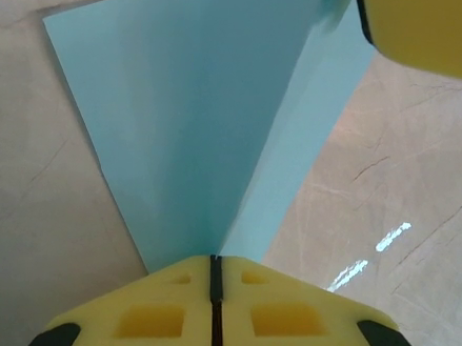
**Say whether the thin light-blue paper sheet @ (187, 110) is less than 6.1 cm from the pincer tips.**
yes

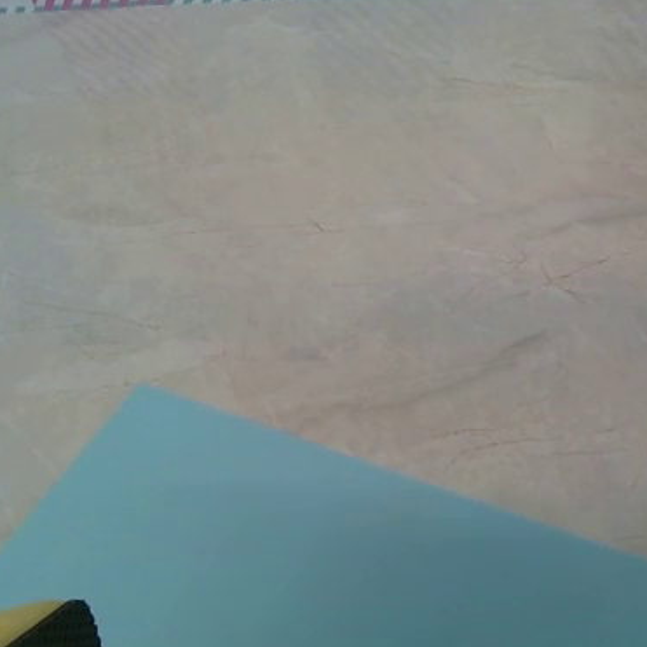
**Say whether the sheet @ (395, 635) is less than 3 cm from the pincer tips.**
no

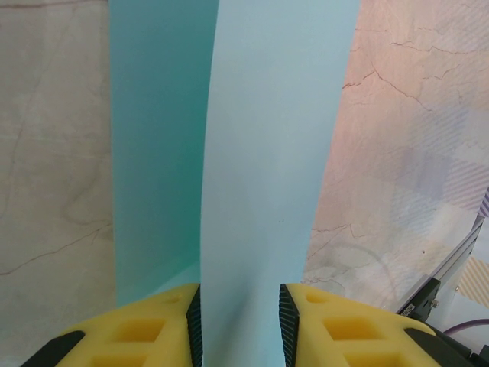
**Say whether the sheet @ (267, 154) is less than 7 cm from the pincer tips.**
yes

